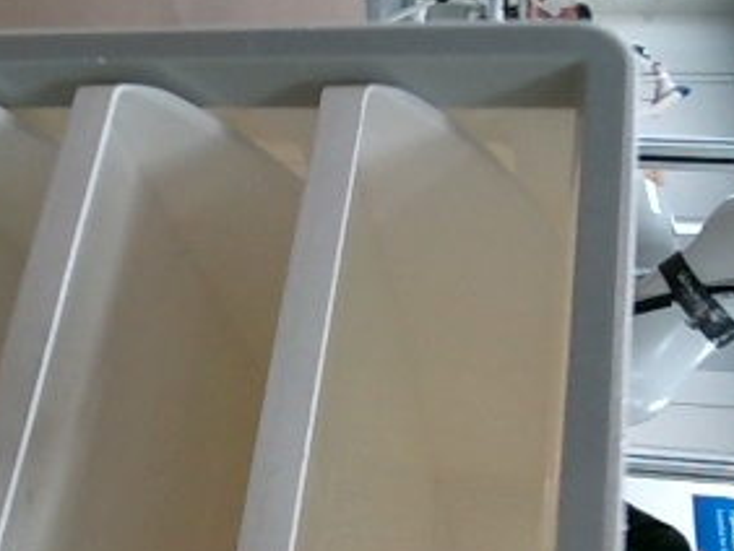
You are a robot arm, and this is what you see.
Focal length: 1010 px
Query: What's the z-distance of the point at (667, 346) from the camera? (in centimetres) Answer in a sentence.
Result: The point at (667, 346) sits about 89.7 cm away.
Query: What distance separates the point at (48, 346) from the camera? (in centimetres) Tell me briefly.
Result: Looks like 23.5 cm.
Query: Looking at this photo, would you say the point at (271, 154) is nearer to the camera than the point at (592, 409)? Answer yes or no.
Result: no
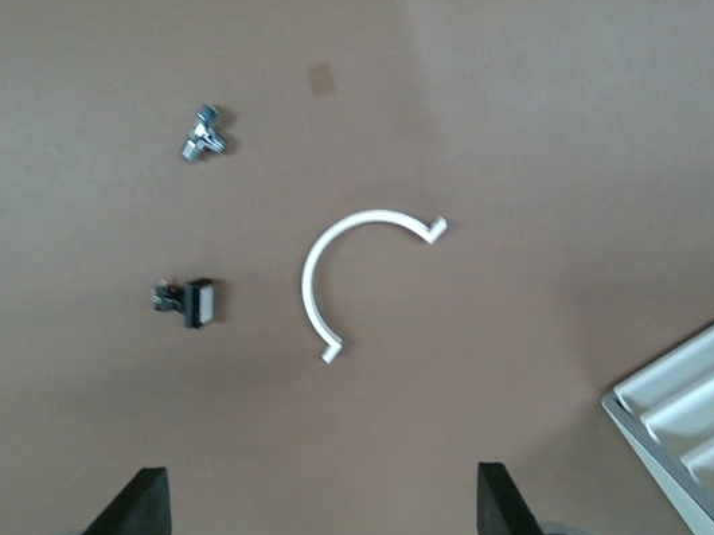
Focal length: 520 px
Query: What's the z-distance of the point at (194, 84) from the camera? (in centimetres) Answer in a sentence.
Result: The point at (194, 84) sits about 53.7 cm away.
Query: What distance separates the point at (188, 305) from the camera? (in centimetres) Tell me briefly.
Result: Looks like 55.0 cm.
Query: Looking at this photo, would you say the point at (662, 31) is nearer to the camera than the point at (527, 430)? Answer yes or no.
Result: yes
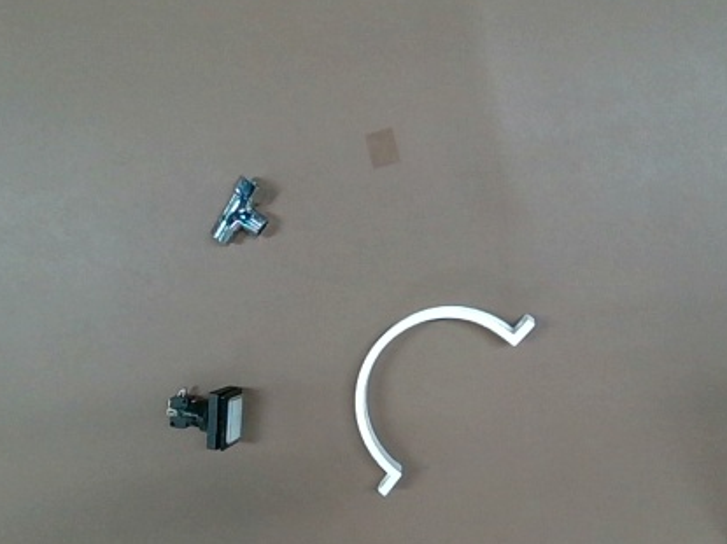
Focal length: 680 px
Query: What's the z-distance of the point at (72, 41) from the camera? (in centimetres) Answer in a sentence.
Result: The point at (72, 41) sits about 60.7 cm away.
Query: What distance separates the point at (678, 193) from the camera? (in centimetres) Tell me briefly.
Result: Looks like 55.5 cm.
